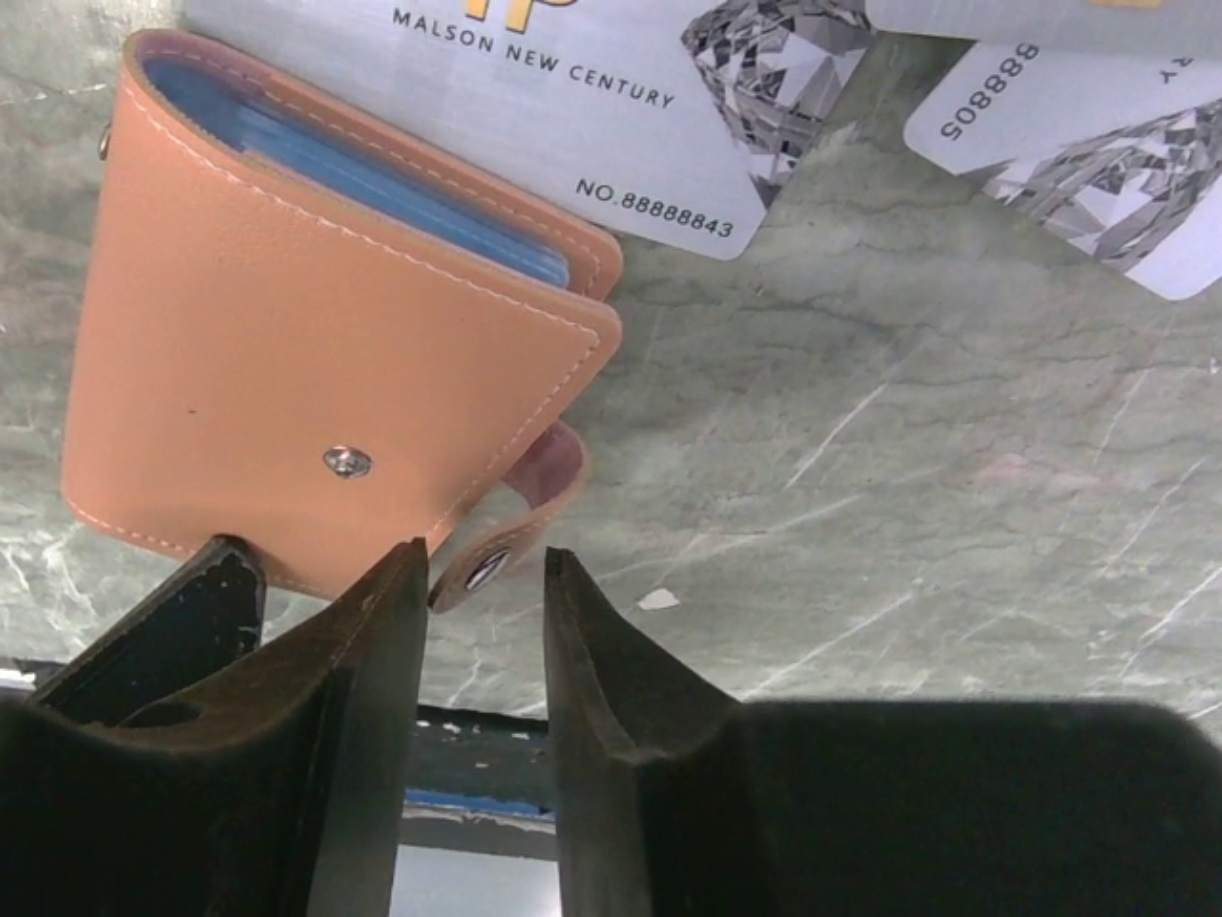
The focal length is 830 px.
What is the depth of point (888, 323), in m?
0.138
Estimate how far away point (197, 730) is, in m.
0.064
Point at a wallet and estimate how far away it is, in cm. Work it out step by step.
Position in the image: (348, 333)
Edges: (88, 276), (578, 391)
Span in pixels = sqrt((578 - 88)^2 + (391 - 276)^2) = 503 px
Actual span ≈ 7.8 cm
Depth = focal length * actual span / span in pixels = 830 * 7.8 / 503 = 12.9 cm
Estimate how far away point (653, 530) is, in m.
0.184
